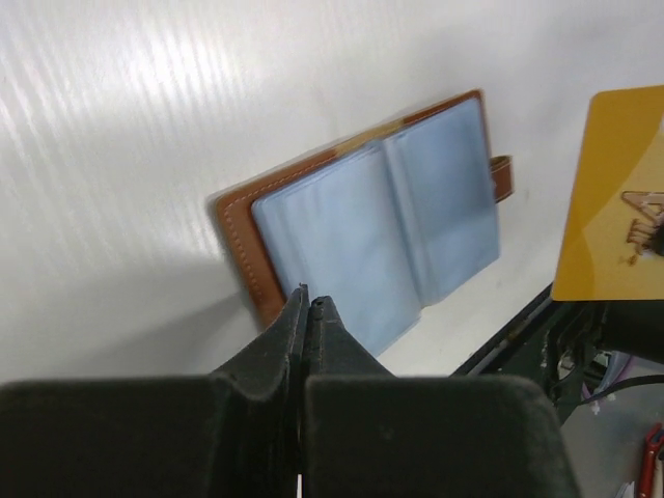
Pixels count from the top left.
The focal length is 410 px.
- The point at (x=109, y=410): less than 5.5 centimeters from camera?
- yes
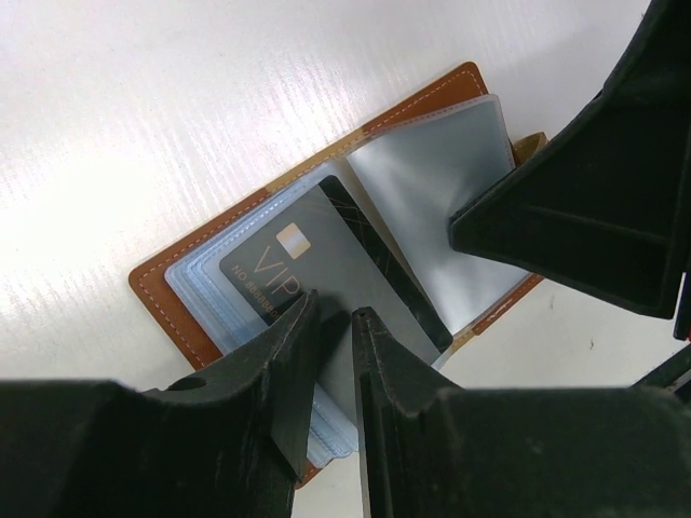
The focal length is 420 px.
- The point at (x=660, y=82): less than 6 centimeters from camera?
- no
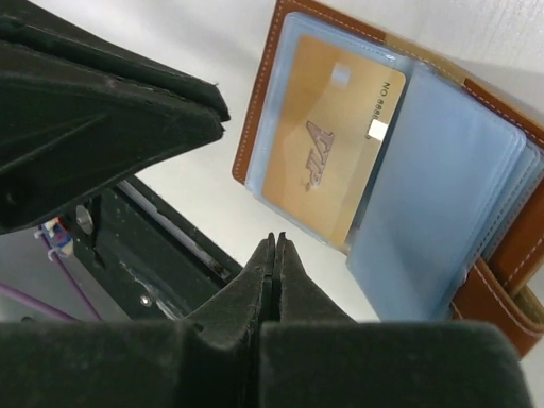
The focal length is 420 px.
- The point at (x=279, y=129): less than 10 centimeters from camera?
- no
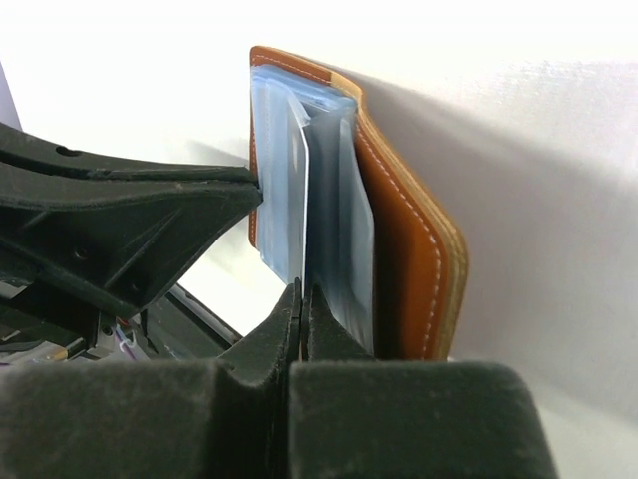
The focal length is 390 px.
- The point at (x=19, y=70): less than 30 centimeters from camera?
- no
